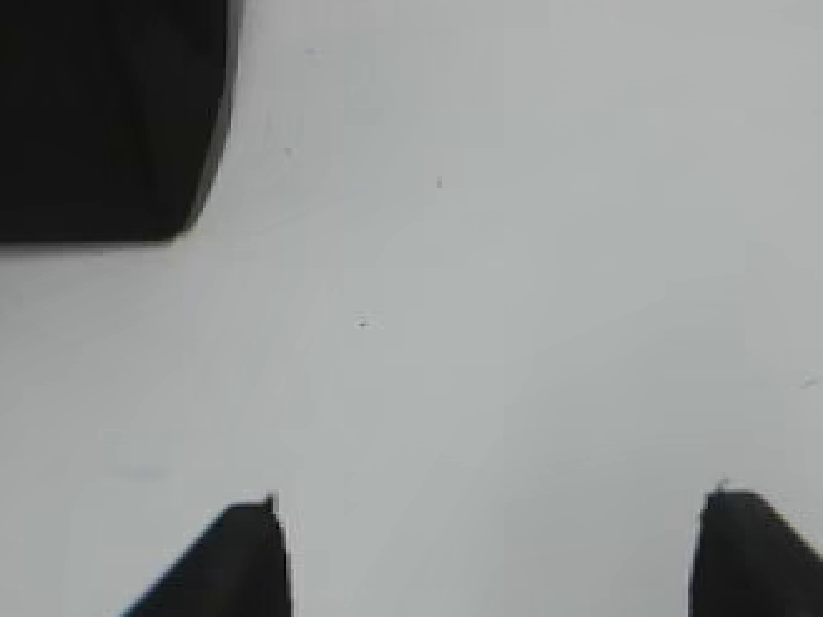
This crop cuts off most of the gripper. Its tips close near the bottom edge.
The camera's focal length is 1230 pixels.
From where the picture was taken, the black bag seen at 28,94 is about 37 cm away.
With respect to the gripper tips, the lateral displacement of the black bag seen at 28,94 is 13 cm to the left.
